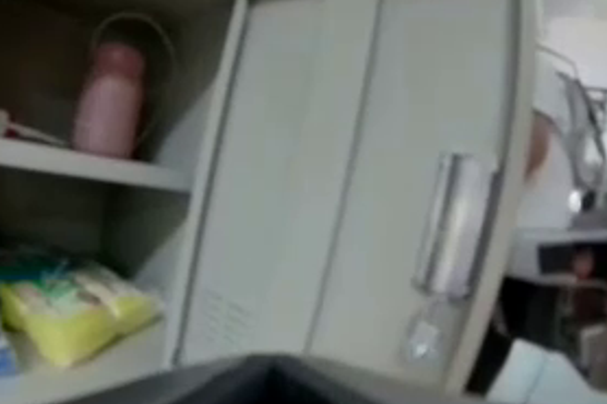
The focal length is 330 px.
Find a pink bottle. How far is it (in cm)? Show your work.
Location: (112, 101)
Endpoints: (81, 94), (142, 104)
Apparent size = sqrt((142 - 81)^2 + (104 - 94)^2) = 62 px
Physical size: about 7.3 cm
Distance from the camera = focal length * physical size / apparent size = 330 * 7.3 / 62 = 38.9 cm
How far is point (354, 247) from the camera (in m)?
0.249
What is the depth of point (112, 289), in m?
0.378
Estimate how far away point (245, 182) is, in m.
0.299
